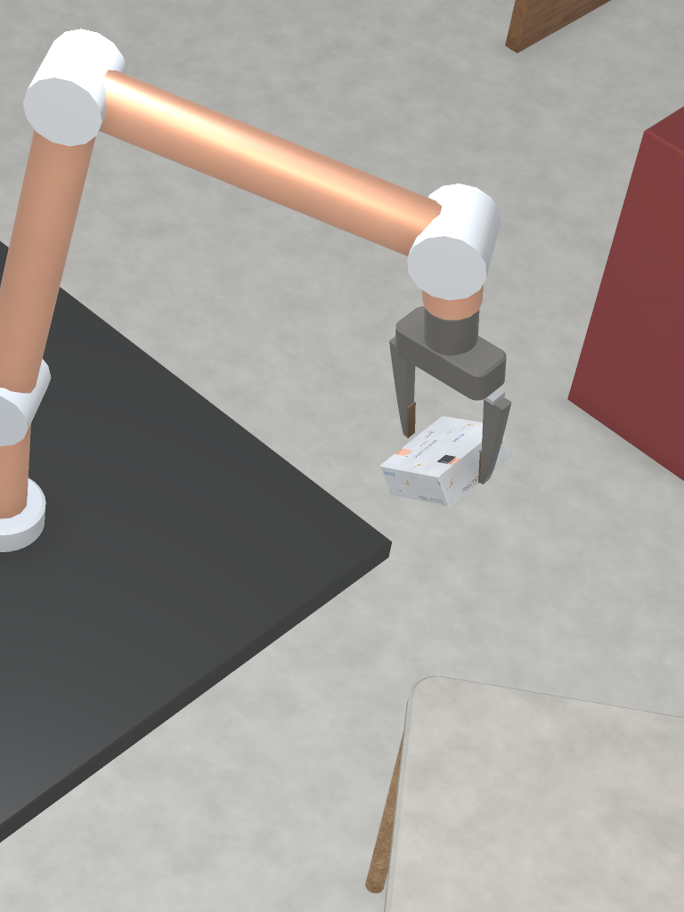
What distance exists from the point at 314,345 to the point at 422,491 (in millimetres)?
1896

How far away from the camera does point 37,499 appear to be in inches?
95.33

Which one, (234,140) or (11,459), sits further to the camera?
(11,459)

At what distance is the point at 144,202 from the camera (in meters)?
4.299

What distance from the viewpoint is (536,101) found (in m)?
4.702

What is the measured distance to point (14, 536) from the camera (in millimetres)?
2391

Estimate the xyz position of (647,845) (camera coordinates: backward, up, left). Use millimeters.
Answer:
(-2825, -490, -383)

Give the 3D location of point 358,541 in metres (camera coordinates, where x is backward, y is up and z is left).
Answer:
(-2.489, -0.095, -0.018)

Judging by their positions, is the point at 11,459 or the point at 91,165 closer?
the point at 11,459

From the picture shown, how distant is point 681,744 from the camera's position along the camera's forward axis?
2.948 meters

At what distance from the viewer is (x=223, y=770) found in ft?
11.111

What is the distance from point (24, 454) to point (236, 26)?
101.27 inches

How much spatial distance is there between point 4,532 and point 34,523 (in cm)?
3.4

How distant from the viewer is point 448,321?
2069mm

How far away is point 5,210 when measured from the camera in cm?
422.8

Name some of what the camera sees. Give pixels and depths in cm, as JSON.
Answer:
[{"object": "box", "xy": [440, 462], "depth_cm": 219.5}]

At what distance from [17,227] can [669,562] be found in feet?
6.376

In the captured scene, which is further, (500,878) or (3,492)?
(500,878)
